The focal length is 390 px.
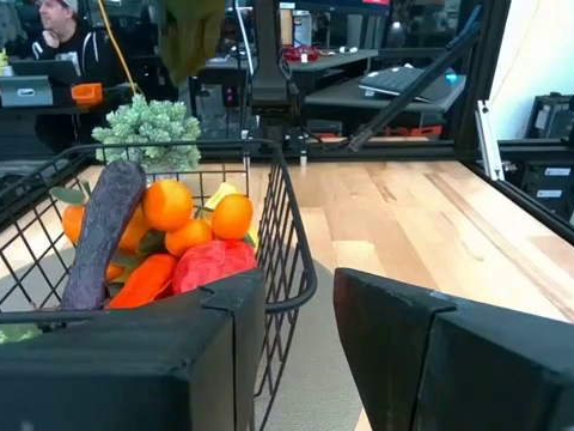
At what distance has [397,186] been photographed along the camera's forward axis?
24.49 inches

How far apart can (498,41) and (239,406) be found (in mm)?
754

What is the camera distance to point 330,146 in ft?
2.395

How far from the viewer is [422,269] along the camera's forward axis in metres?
0.427

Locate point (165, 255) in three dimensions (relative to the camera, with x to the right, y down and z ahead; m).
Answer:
(-0.091, 0.030, 0.286)

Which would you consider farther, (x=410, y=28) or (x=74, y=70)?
(x=410, y=28)

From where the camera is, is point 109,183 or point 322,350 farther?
point 322,350

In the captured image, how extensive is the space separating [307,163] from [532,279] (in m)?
0.404

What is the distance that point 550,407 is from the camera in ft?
0.138

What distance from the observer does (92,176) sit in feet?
2.139

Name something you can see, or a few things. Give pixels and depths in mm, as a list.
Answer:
- purple eggplant (108, 234): 251 mm
- carrot (139, 278): 262 mm

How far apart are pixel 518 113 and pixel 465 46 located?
2509 mm

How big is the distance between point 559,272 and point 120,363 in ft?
1.634

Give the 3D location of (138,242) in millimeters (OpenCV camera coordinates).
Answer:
(-118, 21, 301)

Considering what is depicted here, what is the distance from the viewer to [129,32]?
9.135 ft

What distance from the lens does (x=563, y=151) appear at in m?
0.692

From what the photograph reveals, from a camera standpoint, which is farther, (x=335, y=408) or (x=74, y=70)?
(x=74, y=70)

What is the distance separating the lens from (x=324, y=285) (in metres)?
0.399
